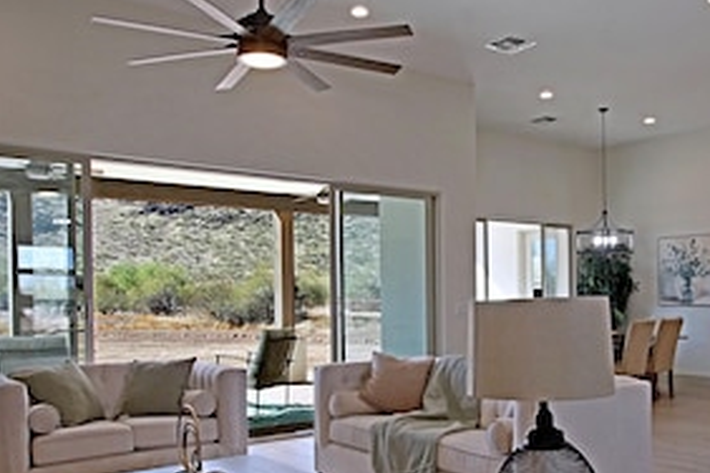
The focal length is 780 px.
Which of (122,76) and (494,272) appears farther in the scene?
(494,272)

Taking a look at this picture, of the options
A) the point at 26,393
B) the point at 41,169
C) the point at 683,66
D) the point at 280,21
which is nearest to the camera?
the point at 280,21

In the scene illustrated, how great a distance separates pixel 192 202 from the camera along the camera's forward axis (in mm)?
8632

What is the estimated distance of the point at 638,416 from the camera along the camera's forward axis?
12.9 ft

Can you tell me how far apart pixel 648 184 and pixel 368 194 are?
5214mm

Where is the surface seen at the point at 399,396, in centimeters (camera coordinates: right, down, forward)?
(30, 105, 501)

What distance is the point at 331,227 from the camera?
24.1 ft

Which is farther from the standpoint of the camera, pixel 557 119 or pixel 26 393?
pixel 557 119

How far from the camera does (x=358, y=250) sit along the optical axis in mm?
7543

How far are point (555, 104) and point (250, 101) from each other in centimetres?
409

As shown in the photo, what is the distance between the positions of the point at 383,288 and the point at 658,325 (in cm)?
326

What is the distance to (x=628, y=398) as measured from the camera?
390cm

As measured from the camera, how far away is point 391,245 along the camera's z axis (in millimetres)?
7827

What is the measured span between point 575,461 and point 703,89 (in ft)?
24.9

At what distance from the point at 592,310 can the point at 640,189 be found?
9.69m

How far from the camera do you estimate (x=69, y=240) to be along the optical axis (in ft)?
19.6

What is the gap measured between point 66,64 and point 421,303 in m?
3.77

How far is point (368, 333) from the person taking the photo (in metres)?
7.61

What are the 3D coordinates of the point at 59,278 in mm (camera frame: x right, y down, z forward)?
(-2130, 327, 5942)

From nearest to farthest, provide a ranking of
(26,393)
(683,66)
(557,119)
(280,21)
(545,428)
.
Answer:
1. (545,428)
2. (280,21)
3. (26,393)
4. (683,66)
5. (557,119)

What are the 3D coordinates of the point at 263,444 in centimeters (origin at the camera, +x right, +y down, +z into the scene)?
(-77, 180, 667)

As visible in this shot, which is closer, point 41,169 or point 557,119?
point 41,169

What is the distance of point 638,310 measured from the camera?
35.8ft
